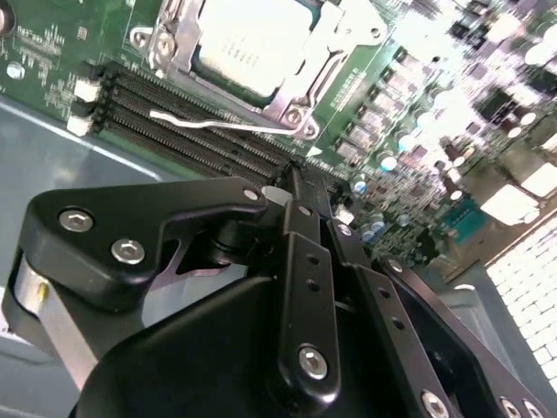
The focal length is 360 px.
1. Tell me the distance from the viewpoint to point (32,108). (Unit: inches) Roughly is fine.
It's about 8 inches away.
2. Is the distance from the camera to point (161,355) greater than the distance to the cpu at (248,36)? (yes/no)
No.
3. I need the actual distance from point (32,108) to the cpu at (248,36), not the on-screen one. (Unit: inches) Roughly is fine.
Roughly 5 inches.
4. What's the camera depth reading for point (232,219)? (Unit: inches) Roughly is fine.
I'd estimate 4 inches.
5. closer one? point (284,382) / point (431,223)
Point (284,382).
6. How far off is point (466,353) from whoever took this picture? (Unit: inches) Roughly is fine.
The camera is 4 inches from point (466,353).
7. depth of point (246,30)
(Unit: inches) Roughly is fine.
6 inches.
